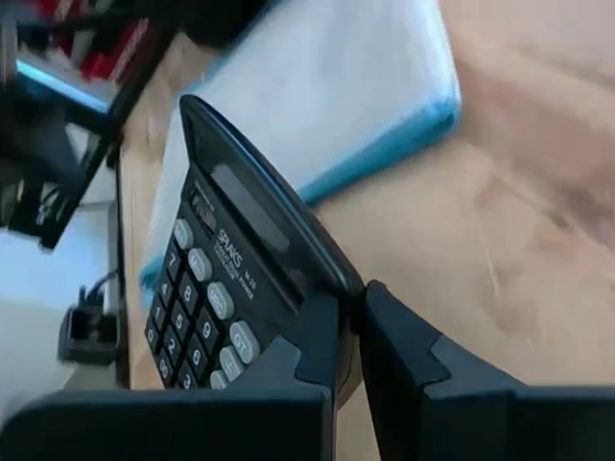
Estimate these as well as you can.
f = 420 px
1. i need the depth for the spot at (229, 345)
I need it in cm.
13.9 cm.
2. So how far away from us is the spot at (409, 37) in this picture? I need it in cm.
23.5 cm.
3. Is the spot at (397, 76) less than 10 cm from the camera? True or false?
False.
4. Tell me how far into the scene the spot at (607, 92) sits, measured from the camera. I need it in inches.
5.8 in.
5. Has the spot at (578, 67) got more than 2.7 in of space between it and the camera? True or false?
True.
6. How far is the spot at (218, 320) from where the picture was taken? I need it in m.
0.141 m.
